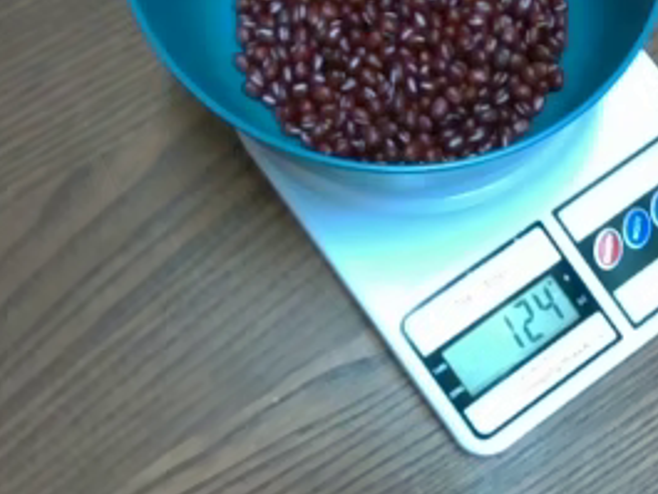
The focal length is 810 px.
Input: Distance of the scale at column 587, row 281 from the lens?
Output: around 0.296 m
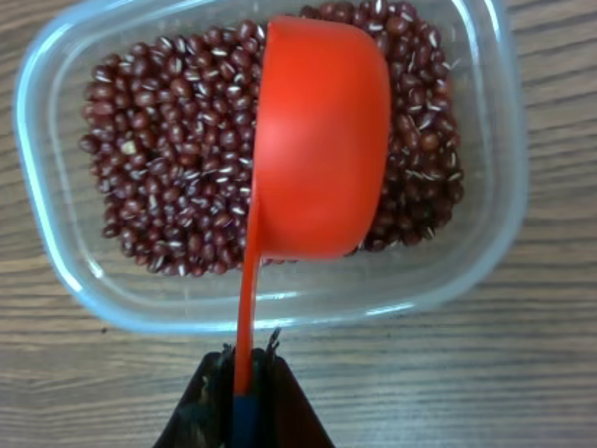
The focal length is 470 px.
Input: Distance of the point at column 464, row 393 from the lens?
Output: around 0.227 m
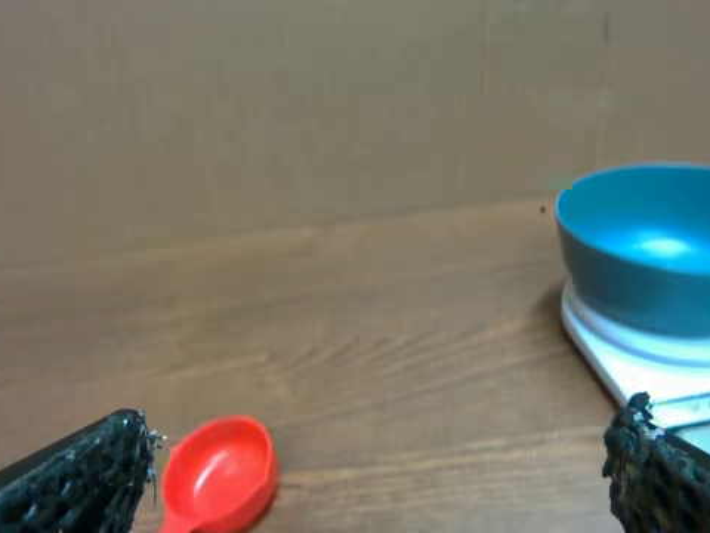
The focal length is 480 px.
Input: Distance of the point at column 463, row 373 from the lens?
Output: around 0.355 m
